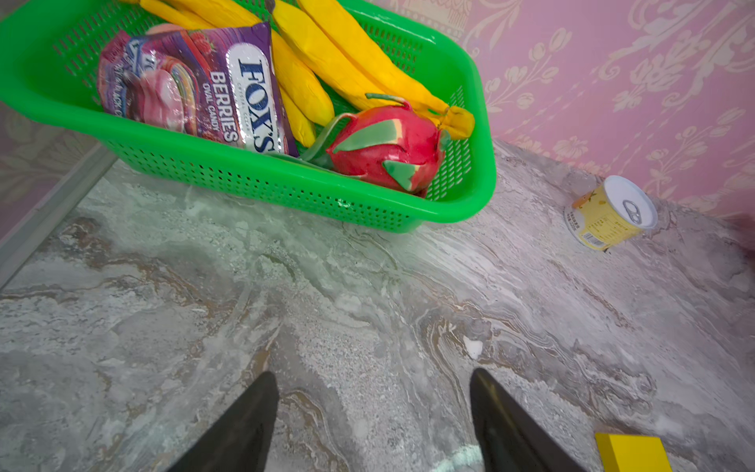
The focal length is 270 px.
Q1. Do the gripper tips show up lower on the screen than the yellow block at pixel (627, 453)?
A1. no

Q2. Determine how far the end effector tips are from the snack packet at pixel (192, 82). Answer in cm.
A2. 25.6 cm

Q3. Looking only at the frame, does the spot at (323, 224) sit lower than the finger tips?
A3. no

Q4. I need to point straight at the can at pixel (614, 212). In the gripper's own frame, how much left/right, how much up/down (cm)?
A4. right: 29.2 cm, down: 3.6 cm

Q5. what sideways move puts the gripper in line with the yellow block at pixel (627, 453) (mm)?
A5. right: 226 mm

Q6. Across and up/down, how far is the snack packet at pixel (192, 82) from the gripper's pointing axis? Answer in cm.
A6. left: 15.0 cm, up: 9.3 cm

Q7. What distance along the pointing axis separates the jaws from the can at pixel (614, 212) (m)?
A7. 0.234 m

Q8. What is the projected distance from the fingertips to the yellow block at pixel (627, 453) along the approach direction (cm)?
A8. 6.4 cm

